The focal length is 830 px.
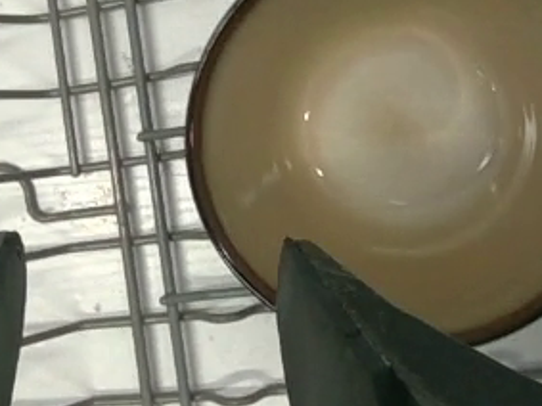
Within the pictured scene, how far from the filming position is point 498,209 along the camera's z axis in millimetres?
248

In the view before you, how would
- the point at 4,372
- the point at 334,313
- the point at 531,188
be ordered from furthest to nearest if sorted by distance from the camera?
the point at 531,188, the point at 4,372, the point at 334,313

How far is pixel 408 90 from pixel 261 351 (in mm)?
104

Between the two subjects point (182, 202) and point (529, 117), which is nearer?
point (529, 117)

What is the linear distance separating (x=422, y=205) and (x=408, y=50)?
49 mm

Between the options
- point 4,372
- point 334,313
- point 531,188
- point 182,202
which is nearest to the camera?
point 334,313

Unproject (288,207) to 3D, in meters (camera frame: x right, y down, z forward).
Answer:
(0.005, 0.001, 0.259)

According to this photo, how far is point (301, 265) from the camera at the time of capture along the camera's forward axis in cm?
12.7

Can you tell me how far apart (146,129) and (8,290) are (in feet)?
0.56

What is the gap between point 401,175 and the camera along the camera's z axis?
27.2cm

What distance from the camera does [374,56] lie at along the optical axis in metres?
0.27

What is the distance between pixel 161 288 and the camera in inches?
11.94

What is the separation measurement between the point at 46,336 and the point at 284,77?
0.14m

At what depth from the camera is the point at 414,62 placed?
26.6 centimetres

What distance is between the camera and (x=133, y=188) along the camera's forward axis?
11.91 inches

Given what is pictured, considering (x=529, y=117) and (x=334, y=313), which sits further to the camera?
(x=529, y=117)

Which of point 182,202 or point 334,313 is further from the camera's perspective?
point 182,202

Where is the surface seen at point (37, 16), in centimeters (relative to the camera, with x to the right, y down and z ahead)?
(-8.7, -7.0, 30.0)

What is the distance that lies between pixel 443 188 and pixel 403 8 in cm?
5.8

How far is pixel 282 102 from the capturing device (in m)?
0.26

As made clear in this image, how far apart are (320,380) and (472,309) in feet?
0.43

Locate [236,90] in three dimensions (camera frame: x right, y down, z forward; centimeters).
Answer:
(-1.0, -3.2, 23.4)

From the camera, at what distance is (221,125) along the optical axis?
0.23 metres
